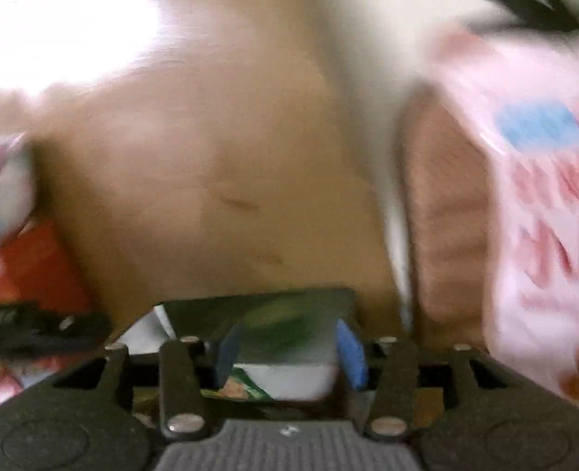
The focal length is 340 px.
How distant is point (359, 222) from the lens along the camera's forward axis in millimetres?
267

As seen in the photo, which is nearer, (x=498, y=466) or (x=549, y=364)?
(x=498, y=466)

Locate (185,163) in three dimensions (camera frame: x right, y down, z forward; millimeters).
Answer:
(-93, -65, 295)

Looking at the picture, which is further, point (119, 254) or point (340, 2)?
point (119, 254)

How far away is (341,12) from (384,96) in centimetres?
7.1

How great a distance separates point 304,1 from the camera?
200 mm

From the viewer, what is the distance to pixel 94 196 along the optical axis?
0.368 metres

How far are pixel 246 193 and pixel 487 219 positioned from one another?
0.193 metres

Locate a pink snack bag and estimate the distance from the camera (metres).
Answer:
(572, 224), 0.123 metres

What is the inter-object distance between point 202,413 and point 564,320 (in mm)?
183

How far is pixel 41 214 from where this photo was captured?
40.6 cm

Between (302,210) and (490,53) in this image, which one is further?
(302,210)

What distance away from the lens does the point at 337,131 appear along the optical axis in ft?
0.763

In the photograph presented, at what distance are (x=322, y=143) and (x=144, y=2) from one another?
212mm

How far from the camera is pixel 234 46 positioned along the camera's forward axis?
9.02 inches

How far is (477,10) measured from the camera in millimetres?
176

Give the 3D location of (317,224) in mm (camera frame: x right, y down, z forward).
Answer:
(23, -9, 280)

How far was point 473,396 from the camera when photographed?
0.201ft
